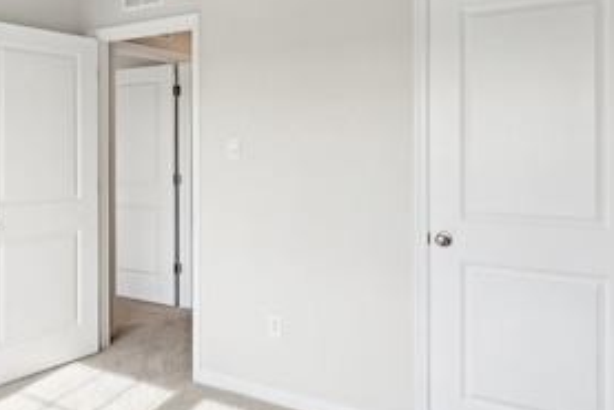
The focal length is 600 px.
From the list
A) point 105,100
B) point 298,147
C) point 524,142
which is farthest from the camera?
point 105,100

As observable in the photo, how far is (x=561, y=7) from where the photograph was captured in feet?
8.01

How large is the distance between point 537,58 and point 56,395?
2.85m

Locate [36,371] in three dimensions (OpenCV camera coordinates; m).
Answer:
(-1.60, 0.97, 3.43)

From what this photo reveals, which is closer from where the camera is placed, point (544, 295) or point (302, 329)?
point (544, 295)

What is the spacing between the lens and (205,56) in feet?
10.6

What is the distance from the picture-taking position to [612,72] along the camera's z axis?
238 cm

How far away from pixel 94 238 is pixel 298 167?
5.10 ft

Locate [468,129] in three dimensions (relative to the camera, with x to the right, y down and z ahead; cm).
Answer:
(68, -34, 265)

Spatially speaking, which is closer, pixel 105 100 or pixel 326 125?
pixel 326 125

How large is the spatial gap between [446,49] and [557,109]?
512mm

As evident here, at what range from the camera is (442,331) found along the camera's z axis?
2.79 m

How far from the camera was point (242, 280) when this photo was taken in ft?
10.7

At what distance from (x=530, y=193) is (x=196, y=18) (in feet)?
6.37

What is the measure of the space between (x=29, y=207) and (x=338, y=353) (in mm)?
1906

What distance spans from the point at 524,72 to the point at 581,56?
0.69 feet

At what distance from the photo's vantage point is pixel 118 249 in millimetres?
5331

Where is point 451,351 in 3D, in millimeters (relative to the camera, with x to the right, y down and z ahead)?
(610, 626, 2781)

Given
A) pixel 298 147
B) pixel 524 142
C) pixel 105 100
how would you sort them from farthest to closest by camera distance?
pixel 105 100 > pixel 298 147 > pixel 524 142

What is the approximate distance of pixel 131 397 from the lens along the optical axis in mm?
3179

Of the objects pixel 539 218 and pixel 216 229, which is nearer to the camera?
pixel 539 218

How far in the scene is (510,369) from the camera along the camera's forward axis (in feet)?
8.80

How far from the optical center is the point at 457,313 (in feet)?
9.03
